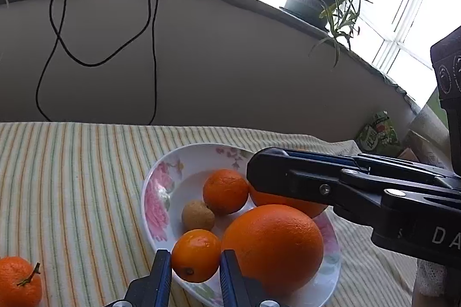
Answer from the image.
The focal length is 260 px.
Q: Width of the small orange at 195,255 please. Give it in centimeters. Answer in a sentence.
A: The small orange at 195,255 measures 2.2 centimeters across.
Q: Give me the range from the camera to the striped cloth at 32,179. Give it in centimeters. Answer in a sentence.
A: The z-distance from the camera to the striped cloth at 32,179 is 19.5 centimeters.
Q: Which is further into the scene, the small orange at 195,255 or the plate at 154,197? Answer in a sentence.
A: Between the plate at 154,197 and the small orange at 195,255, the one that lies farther from the camera is the plate.
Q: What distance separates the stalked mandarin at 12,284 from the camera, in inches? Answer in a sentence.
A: From the lens, the stalked mandarin at 12,284 is about 4.4 inches away.
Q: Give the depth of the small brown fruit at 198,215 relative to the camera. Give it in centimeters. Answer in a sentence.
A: Relative to the camera, the small brown fruit at 198,215 sits at a depth of 19.4 centimeters.
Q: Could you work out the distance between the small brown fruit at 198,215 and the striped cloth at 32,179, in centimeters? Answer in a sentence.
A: The Euclidean distance from the small brown fruit at 198,215 to the striped cloth at 32,179 measures 14.8 centimeters.
